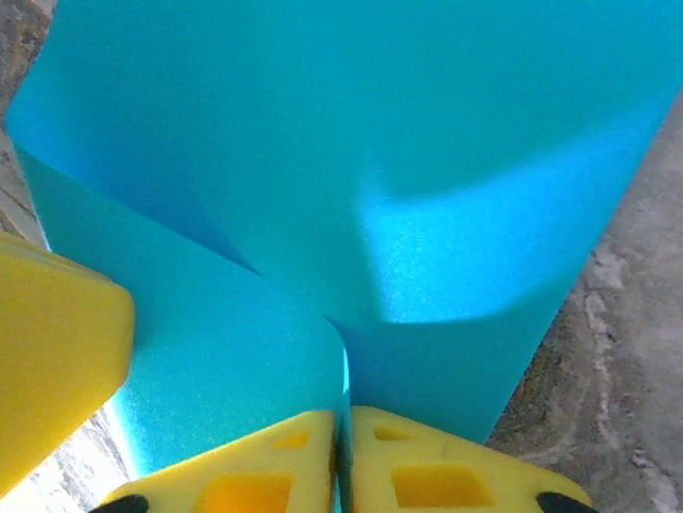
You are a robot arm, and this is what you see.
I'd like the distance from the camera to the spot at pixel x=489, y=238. About 8.1 cm
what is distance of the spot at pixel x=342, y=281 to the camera About 8.9 cm
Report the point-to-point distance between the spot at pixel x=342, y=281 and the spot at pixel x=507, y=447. About 3.6 cm
